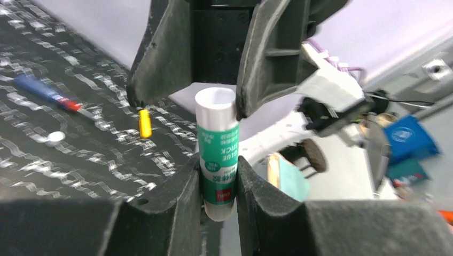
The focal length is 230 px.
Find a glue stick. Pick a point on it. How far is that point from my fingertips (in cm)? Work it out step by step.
Where the fingertips would meet: at (218, 157), depth ≈ 14.9 cm
Glue stick: at (217, 122), depth ≈ 9.5 cm
Ahead = object depth - fingertip depth = 9.5 - 14.9 = -5.4 cm
Right of the fingertips ≈ 0.0 cm
Down from the fingertips ≈ -2.1 cm
Total distance = √(ahead² + right² + down²) = √((-5.4)² + 0.0² + (-2.1)²) = 5.8 cm
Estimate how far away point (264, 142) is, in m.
0.542
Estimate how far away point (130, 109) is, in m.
0.625
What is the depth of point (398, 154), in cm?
220.1
